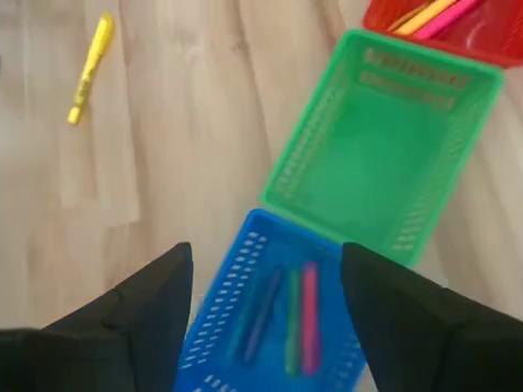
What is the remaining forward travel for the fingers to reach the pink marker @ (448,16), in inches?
9.2 in.

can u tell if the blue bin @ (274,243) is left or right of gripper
Right.

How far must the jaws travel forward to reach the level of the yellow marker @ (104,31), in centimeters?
34.6 cm.

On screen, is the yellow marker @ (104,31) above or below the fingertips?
Above.

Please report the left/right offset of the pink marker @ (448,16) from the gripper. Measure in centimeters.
16.9 cm right.

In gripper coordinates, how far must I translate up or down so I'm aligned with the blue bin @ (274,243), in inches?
3.5 in down.

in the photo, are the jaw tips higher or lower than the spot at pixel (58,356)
Higher.

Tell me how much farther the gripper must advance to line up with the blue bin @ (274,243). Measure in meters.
0.177 m.

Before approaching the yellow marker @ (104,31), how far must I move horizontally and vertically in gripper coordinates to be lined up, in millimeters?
161 mm left, 94 mm up.

